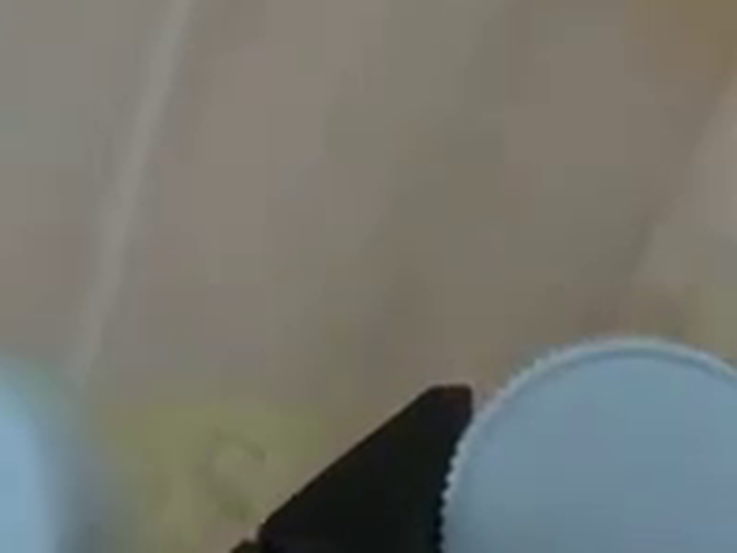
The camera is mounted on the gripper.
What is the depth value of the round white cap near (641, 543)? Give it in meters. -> 0.074 m.
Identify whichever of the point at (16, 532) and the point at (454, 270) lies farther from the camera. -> The point at (454, 270).
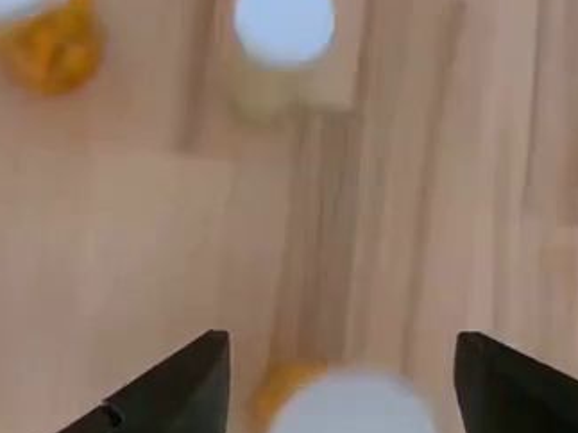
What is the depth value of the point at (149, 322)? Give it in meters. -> 0.199 m.
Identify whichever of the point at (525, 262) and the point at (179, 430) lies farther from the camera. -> The point at (525, 262).
